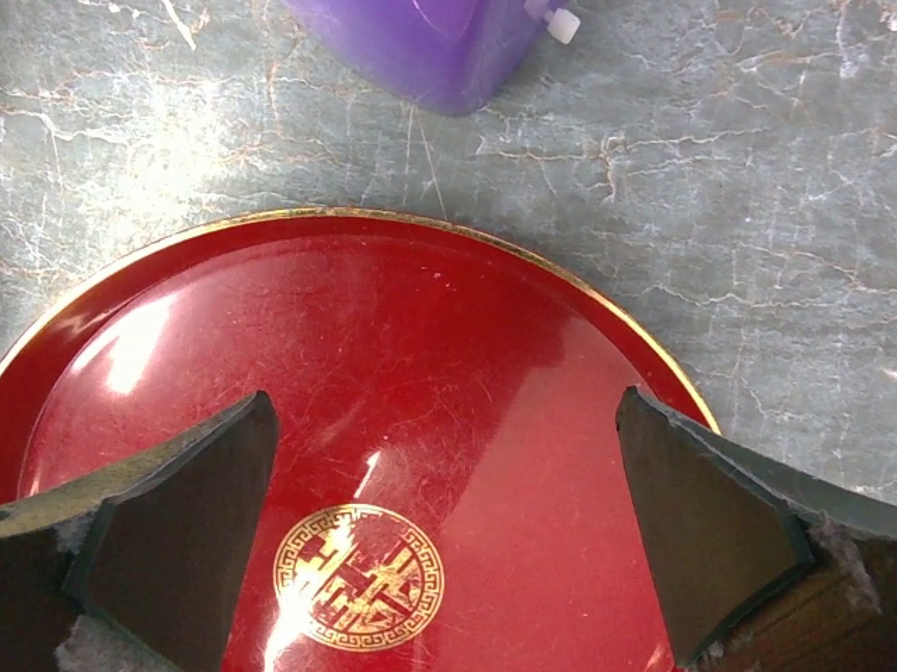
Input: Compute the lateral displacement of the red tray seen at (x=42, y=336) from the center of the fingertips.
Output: left by 13.5 cm
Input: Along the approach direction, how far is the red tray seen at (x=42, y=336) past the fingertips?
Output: 4.5 cm
